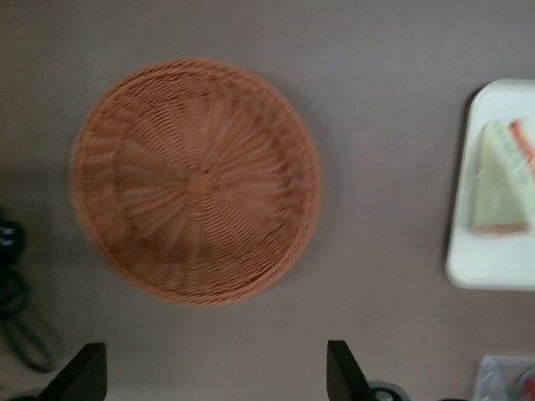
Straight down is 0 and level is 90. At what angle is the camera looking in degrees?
13
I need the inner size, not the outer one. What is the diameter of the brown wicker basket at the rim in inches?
10.9
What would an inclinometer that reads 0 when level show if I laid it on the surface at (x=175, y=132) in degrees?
2
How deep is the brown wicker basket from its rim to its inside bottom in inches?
1.8
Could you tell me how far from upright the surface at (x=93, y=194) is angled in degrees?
38
